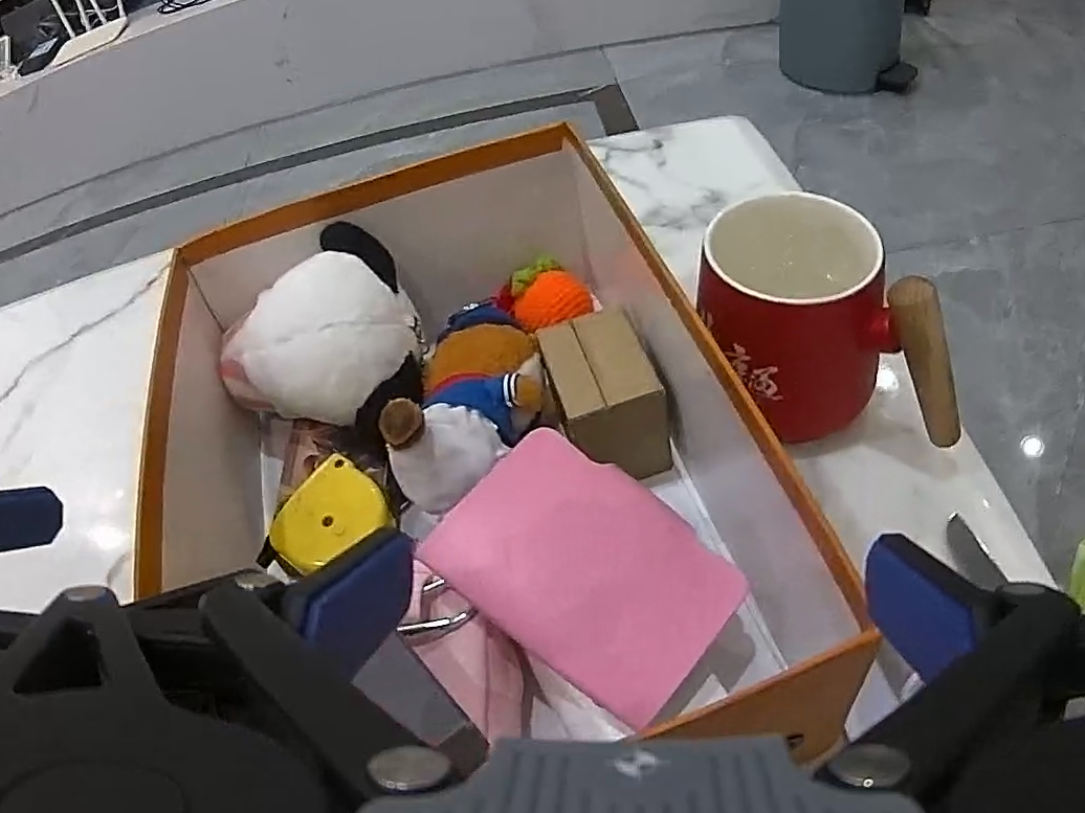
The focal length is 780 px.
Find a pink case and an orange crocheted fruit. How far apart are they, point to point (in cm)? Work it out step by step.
Pink case: at (594, 577), depth: about 26.3 cm
Orange crocheted fruit: at (553, 298), depth: about 39.6 cm
Offset in the image plane: about 11.0 cm
Depth offset = 39.6 - 26.3 = 13.3 cm
Straight-line distance = sqrt(offset in the image plane^2 + depth offset^2) = sqrt(11.0^2 + 13.3^2) = 17.3 cm
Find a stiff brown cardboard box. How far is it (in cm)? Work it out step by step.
Pixel: (612, 398)
Edges: (561, 412), (660, 383)
Span in pixels = sqrt((660 - 561)^2 + (412 - 383)^2) = 103 px
Physical span: about 4.2 cm
Depth = focal length * physical span / span in pixels = 780 * 4.2 / 103 = 31.8 cm
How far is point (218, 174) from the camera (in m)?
1.427
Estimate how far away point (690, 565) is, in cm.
27.1
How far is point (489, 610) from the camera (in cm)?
25.4
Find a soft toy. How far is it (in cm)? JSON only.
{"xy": [327, 345], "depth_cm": 32.4}
